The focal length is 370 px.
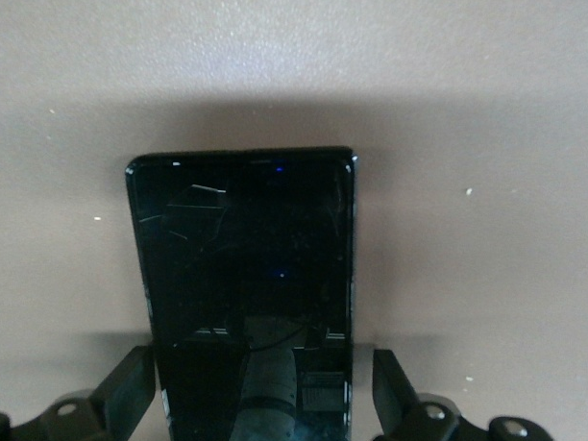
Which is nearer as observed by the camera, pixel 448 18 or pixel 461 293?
pixel 448 18

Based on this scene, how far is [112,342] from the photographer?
0.465 feet

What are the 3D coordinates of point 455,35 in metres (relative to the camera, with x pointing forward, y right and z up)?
(0.110, 0.048, 0.055)

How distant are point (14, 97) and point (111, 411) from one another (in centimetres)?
10.2

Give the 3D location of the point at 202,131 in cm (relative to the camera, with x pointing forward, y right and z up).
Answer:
(11.7, -2.9, 2.8)

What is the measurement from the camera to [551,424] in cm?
16.0

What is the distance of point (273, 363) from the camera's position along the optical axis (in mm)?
130

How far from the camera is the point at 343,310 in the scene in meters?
0.13

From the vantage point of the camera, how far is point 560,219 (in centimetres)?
13.0

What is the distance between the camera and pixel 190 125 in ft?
0.38

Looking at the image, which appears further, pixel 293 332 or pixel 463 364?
pixel 463 364

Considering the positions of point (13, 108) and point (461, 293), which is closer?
point (13, 108)

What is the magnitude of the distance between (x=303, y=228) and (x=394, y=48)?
0.06 metres

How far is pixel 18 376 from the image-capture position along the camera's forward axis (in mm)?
146

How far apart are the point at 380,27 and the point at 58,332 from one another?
0.16 metres

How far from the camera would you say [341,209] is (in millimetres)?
115

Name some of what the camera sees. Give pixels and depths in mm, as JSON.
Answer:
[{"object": "black phone", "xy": [246, 307], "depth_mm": 124}]

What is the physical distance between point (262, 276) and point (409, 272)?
0.177 feet
